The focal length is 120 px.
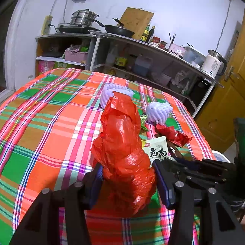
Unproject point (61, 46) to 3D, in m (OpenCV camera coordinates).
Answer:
(-0.637, -0.787, 0.878)

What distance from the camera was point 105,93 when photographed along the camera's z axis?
228 millimetres

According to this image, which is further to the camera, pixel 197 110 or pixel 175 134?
pixel 197 110

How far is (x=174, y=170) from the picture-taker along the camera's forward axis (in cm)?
14.6

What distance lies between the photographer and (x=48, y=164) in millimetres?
127

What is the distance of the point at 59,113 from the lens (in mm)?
206

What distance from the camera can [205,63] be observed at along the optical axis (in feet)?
2.195

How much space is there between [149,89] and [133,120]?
1.259 feet

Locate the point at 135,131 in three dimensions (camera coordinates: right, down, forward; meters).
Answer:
(0.011, 0.008, 0.100)

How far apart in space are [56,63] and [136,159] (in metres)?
1.258

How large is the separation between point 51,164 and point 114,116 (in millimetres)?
113

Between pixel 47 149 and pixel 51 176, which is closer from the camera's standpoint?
pixel 51 176

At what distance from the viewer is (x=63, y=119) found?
0.196 meters

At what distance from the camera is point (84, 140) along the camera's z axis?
177 millimetres

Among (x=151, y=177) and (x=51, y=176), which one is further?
(x=51, y=176)

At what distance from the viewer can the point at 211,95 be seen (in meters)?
0.864

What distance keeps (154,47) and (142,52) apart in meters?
0.396

